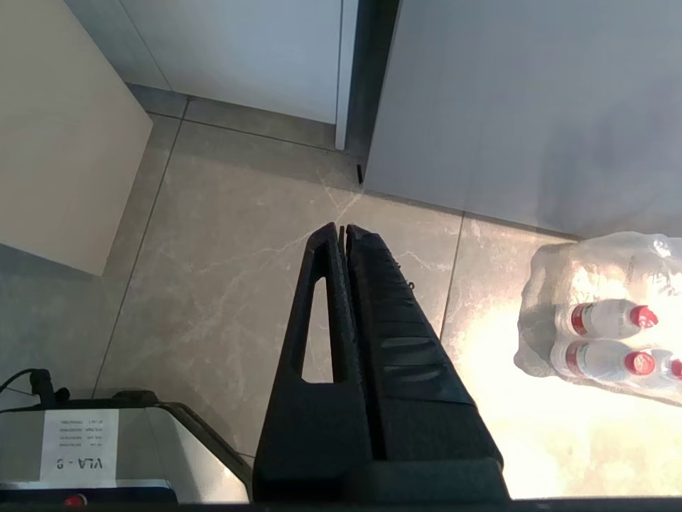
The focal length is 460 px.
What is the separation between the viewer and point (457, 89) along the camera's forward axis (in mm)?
520

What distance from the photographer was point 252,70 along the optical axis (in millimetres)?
700

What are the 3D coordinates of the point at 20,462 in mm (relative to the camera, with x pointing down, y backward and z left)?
(268, -553, 415)

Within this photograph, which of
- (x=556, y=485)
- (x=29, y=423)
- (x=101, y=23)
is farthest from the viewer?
(x=556, y=485)

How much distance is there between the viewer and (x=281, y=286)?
2.741ft

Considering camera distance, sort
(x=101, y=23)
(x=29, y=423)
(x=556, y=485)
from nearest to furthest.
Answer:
(x=29, y=423) < (x=101, y=23) < (x=556, y=485)

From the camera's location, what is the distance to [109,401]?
0.62 metres

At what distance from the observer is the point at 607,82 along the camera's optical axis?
46.2 centimetres

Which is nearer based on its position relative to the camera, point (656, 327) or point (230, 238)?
point (656, 327)

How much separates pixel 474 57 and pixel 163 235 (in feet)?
2.04

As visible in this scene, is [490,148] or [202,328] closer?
[490,148]

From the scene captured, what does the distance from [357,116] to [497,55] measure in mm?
402

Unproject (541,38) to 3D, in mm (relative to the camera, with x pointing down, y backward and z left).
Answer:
(-198, -425, -181)

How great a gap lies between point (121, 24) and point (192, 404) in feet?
2.07

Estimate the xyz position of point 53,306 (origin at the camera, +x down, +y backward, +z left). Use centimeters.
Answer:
(9.4, -81.1, 53.9)

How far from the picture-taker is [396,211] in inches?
33.98

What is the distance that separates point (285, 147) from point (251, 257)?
0.732ft

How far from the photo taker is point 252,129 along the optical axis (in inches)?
34.74

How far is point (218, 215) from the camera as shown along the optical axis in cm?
85.3

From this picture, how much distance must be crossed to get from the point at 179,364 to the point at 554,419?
0.66m

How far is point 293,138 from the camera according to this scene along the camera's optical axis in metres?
0.88

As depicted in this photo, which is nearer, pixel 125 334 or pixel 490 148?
pixel 490 148

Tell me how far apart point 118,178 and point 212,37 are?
0.32 meters
